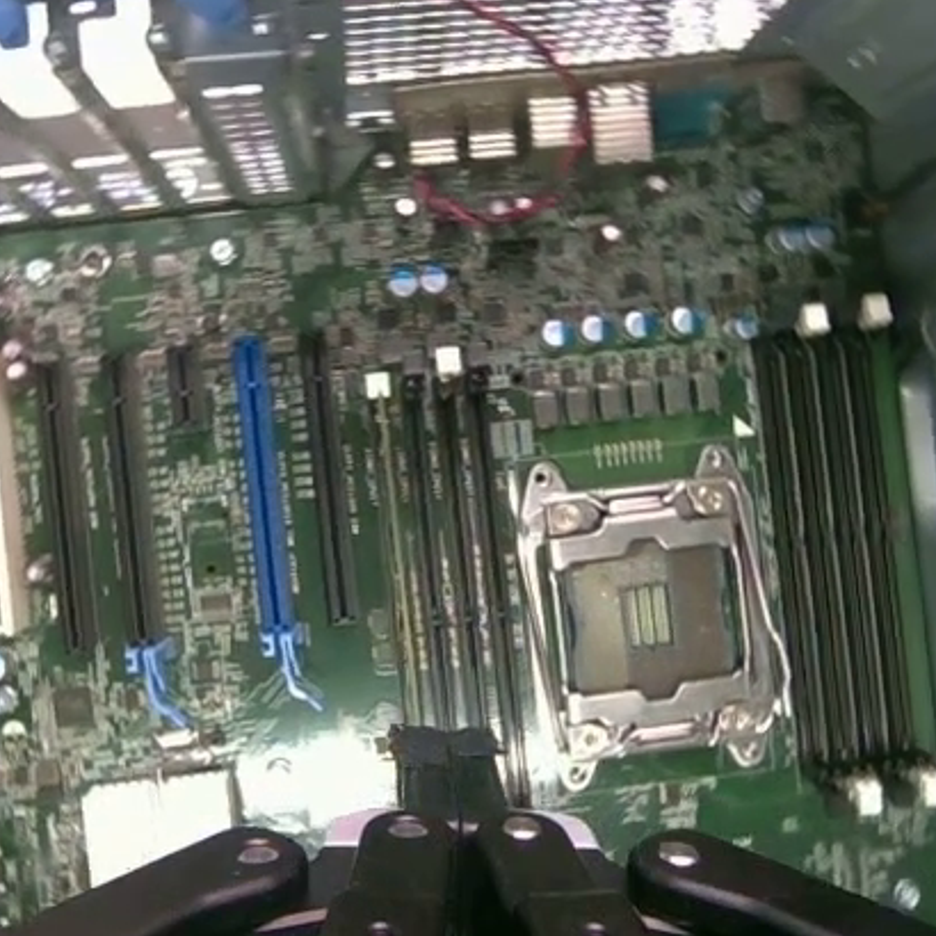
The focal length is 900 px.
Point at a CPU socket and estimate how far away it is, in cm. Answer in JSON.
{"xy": [656, 640], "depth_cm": 29.1}
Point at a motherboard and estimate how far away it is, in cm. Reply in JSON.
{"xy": [270, 487], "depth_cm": 28.1}
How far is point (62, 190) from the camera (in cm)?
25.8
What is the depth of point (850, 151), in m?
0.301
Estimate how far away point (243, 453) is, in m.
0.290
